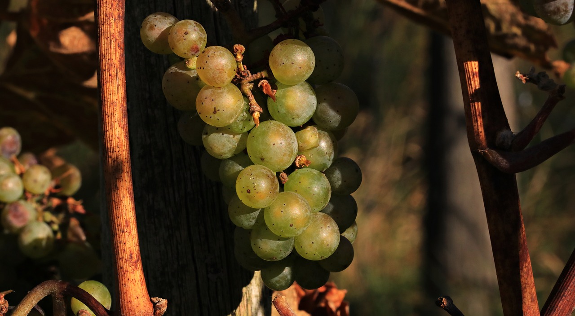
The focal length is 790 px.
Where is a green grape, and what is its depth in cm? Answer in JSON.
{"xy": [272, 145], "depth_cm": 22.6}
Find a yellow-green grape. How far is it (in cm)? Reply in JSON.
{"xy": [291, 61], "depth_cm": 22.5}
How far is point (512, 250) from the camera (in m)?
0.232
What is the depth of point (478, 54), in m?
0.234
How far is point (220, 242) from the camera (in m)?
0.271
